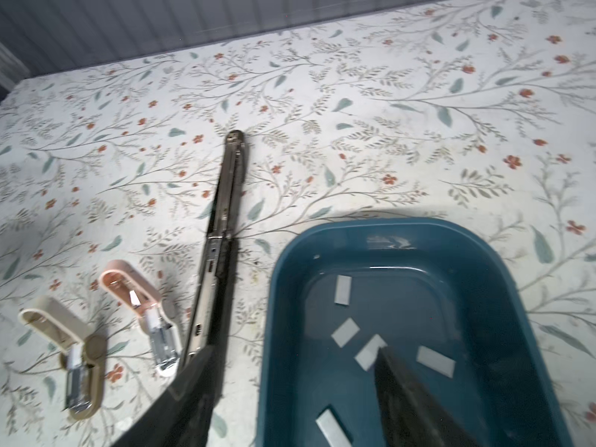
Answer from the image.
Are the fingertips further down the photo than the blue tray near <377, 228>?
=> Yes.
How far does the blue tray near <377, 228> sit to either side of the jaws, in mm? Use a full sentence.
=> I need to move sideways to line up with the blue tray near <377, 228>, and the move is 67 mm right.
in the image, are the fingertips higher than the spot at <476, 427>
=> Yes.
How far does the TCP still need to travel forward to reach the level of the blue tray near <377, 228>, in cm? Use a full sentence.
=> Depth-wise, along the approach, the blue tray near <377, 228> lies in front of the fingers by 11.2 cm.
